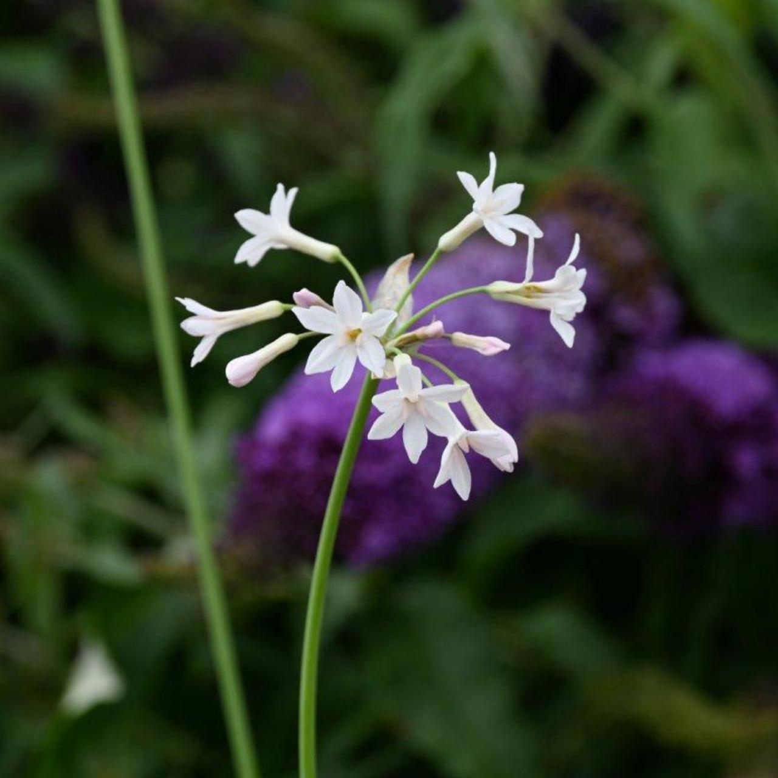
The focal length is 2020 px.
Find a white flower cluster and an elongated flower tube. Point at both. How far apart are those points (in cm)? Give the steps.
White flower cluster: at (393, 327), depth ~ 42.2 cm
Elongated flower tube: at (550, 295), depth ~ 42.5 cm
Offset in the image plane ~ 3.4 cm
Depth offset = 42.5 - 42.2 = 0.3 cm
Total distance = sqrt(offset in the image plane**2 + depth offset**2) = sqrt(3.4**2 + 0.3**2) = 3.4 cm
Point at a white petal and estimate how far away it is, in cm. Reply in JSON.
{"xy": [414, 436], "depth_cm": 40.2}
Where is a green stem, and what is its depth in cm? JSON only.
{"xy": [437, 305], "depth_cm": 40.4}
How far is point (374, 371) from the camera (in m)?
0.383
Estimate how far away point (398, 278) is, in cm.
44.0
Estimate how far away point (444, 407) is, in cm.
40.8
